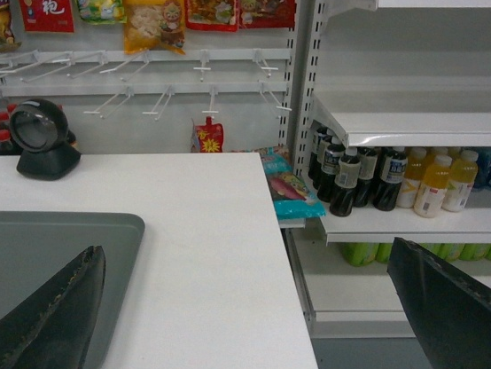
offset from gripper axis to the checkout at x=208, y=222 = left 0.022 metres, down 0.247 metres
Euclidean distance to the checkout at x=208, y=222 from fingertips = 0.417 metres
